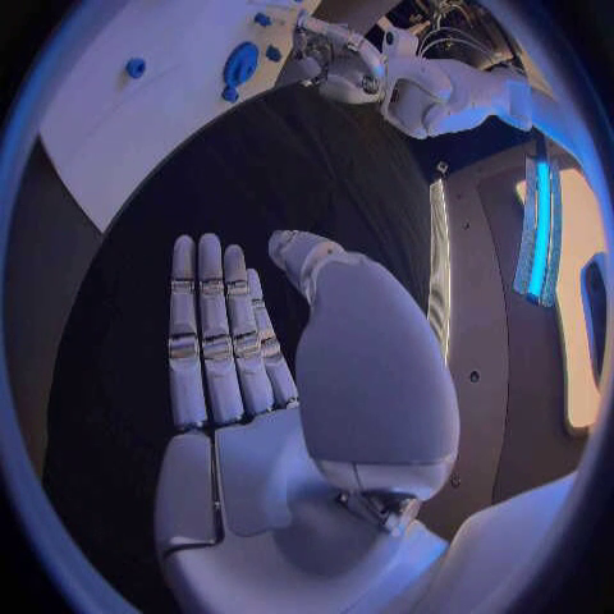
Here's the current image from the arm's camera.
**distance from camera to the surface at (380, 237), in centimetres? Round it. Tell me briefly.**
In camera coordinates, the surface at (380, 237) has a depth of 95 centimetres.

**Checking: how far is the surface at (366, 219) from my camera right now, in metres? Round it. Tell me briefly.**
In camera coordinates, the surface at (366, 219) has a depth of 0.88 metres.

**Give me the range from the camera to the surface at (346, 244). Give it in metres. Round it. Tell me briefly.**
Looking through the camera, the surface at (346, 244) is about 0.76 metres away.

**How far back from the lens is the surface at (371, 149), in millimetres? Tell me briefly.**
The estimated depth of the surface at (371, 149) from the camera is 1057 millimetres.

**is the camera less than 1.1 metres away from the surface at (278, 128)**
Yes.

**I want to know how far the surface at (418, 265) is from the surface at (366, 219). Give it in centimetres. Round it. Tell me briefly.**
distance from the surface at (418, 265) to the surface at (366, 219) is roughly 75 centimetres

